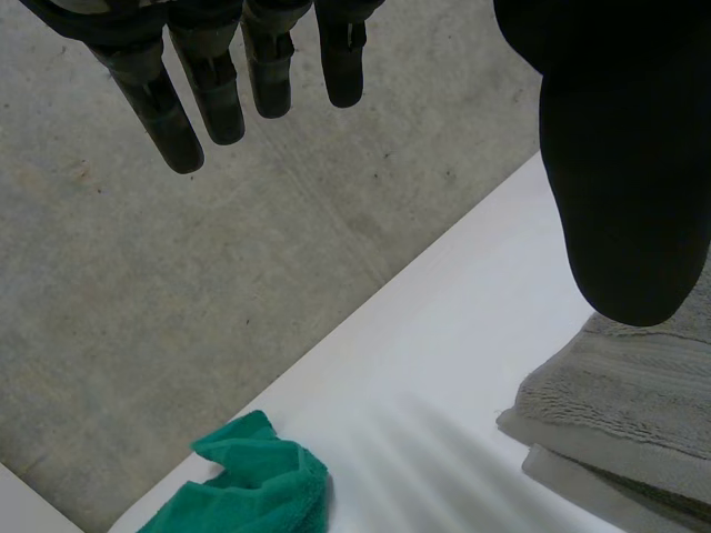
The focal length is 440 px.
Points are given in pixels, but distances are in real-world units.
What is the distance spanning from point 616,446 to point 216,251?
0.561 meters

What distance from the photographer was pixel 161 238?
0.628 metres

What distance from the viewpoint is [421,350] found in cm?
46.3

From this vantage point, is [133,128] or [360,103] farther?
[360,103]

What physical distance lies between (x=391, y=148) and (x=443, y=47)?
204 mm

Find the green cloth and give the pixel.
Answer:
(261, 489)

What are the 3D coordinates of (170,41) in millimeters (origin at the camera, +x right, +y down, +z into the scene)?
(-265, -326, 615)

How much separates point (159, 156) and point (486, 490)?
588 mm

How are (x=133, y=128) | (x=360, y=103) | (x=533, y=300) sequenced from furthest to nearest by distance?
(x=360, y=103), (x=133, y=128), (x=533, y=300)

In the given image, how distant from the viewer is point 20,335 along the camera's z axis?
22.84 inches

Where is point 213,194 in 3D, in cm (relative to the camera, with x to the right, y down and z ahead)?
(-21.2, -11.2, 64.7)

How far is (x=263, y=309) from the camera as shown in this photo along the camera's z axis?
68.0 cm

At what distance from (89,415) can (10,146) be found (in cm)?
37.9

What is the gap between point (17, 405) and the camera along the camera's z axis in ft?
1.916

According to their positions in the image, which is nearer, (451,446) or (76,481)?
(451,446)

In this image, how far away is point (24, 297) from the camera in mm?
579

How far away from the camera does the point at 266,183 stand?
0.670 metres

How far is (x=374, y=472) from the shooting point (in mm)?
347
